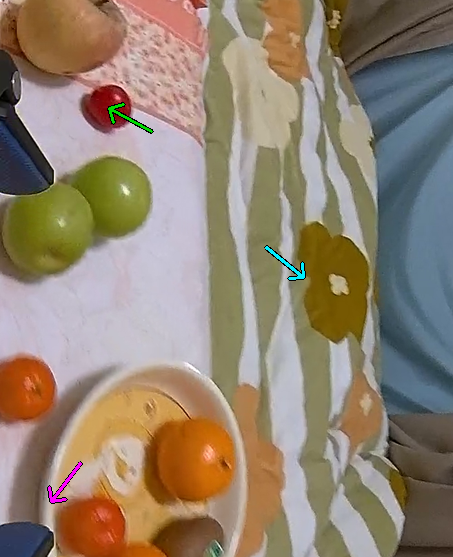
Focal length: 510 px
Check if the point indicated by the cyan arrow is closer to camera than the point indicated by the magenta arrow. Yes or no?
No.

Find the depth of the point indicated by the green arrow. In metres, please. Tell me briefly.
0.352 m from the camera.

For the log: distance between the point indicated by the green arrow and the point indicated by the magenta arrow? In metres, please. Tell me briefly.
~0.266 m

